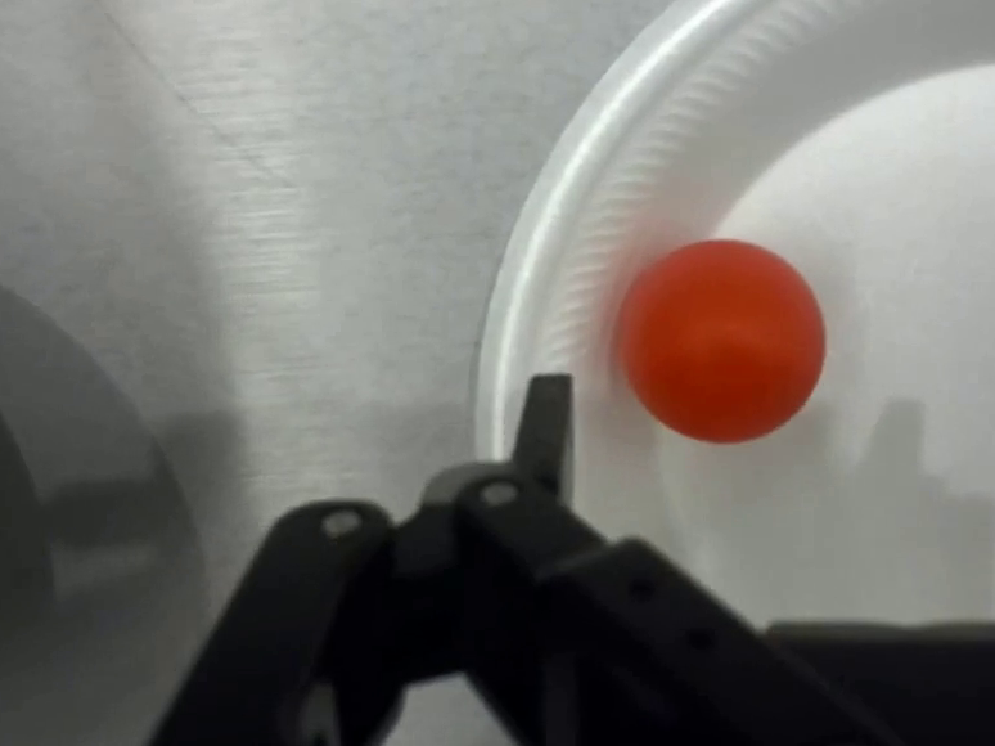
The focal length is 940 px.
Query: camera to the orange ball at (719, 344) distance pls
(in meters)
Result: I'd say 0.174 m.
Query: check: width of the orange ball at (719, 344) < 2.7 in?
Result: yes
